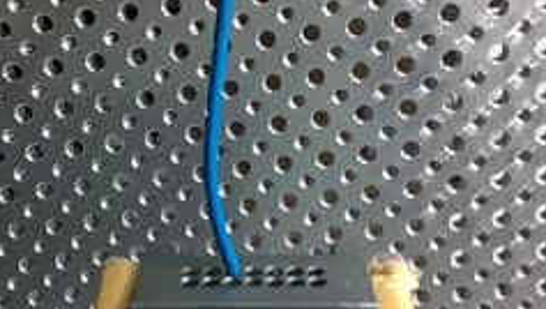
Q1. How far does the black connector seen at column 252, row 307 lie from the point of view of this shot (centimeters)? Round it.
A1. 11

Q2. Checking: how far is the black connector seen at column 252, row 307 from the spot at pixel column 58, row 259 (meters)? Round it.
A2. 0.27

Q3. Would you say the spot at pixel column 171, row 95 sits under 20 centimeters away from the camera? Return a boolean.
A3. False

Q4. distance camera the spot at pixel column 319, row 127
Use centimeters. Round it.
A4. 33

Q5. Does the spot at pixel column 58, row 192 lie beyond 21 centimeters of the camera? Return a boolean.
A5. True

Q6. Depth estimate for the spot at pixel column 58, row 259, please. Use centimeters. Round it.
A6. 36

